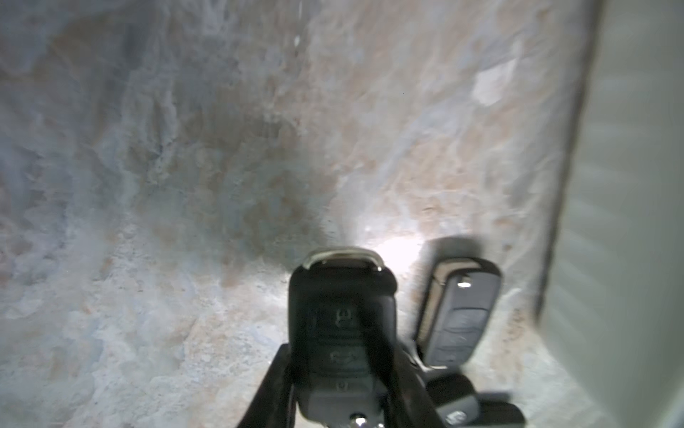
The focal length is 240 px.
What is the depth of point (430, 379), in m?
0.149
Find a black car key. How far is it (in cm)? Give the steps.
Position in the image: (343, 286)
Opposite edges: (289, 336), (395, 337)
Size in pixels = sqrt((395 - 289)^2 + (337 - 336)^2) = 106 px
Real size: about 3.3 cm
Distance = focal length * real size / size in pixels = 240 * 3.3 / 106 = 7.5 cm
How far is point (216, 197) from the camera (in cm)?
9.4
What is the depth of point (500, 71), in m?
0.088
